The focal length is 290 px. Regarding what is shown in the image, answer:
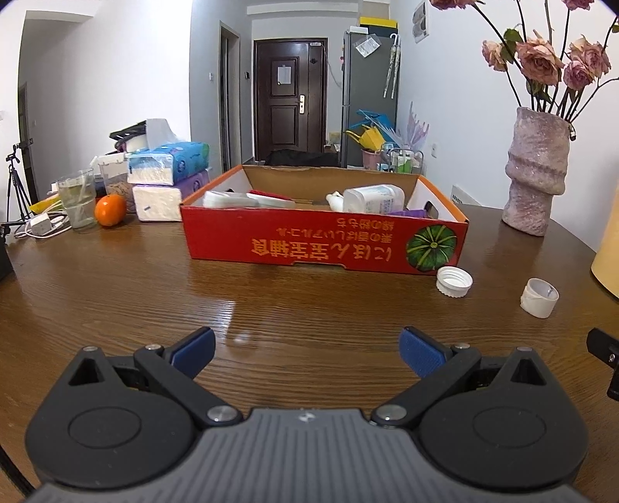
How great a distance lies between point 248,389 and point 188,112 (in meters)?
2.785

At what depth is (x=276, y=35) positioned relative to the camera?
11.582ft

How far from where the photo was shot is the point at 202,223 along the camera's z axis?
313 millimetres

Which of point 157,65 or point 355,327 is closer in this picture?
point 355,327

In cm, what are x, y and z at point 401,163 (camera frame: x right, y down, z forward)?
(60.7, -62.2, 175.7)

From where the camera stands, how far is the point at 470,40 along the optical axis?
954 mm

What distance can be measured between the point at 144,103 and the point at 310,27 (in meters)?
2.903

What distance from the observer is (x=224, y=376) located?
19.7 cm

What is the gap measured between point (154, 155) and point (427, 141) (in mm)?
1861

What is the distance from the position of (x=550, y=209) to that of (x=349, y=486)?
2.054ft

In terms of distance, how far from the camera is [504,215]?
19.46 inches

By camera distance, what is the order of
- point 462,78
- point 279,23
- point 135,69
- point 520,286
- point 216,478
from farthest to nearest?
point 279,23 → point 135,69 → point 462,78 → point 520,286 → point 216,478

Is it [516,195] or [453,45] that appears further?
[453,45]

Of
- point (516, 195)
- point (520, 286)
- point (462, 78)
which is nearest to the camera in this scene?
point (520, 286)

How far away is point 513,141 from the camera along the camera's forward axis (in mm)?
429

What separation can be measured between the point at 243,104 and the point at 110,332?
424.6 centimetres

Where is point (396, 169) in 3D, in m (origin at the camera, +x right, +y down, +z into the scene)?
(0.588, -0.593, 1.818)

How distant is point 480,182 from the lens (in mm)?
1110

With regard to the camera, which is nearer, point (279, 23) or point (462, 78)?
point (462, 78)

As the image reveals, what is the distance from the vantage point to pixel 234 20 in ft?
9.375

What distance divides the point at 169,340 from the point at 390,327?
19.5cm

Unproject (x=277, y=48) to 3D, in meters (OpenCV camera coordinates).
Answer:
(-0.495, -3.319, 3.694)

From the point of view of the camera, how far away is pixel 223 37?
2779 millimetres
